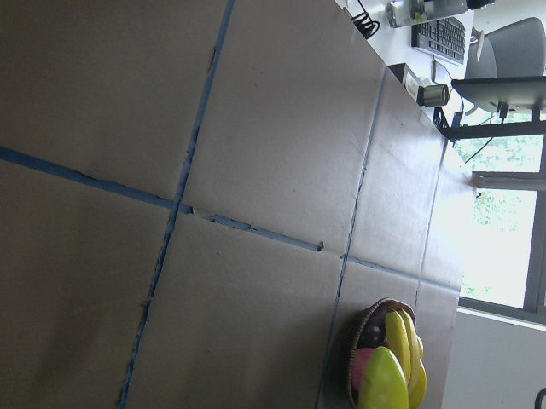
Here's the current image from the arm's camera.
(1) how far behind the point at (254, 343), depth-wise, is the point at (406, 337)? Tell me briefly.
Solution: 171 millimeters.
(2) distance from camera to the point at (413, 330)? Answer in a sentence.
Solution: The camera is 765 millimeters from the point at (413, 330).
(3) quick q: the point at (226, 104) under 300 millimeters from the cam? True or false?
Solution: False.
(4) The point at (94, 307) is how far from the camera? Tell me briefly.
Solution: Close to 379 millimeters.
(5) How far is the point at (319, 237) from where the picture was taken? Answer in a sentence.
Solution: That's 663 millimeters.
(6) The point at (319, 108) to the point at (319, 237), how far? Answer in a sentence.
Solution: They're about 210 millimeters apart.
